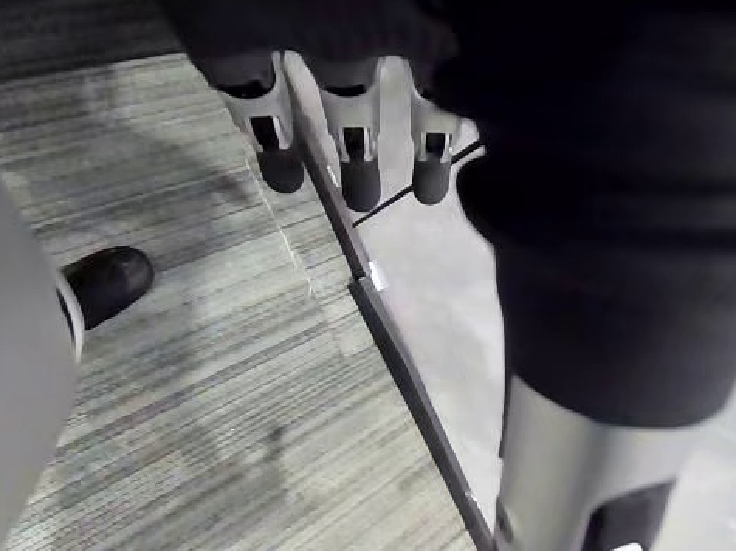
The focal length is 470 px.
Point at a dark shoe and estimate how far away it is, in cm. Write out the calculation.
Pixel: (112, 277)
Edges: (97, 253), (124, 308)
Span in pixels = √((124 − 97)² + (308 − 253)²) = 61 px
Real span ≈ 6.8 cm
Depth = focal length × real span ÷ span in pixels = 470 × 6.8 ÷ 61 = 52.4 cm
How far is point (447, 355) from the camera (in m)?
0.595
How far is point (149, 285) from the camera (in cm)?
55.8
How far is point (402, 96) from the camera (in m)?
0.468
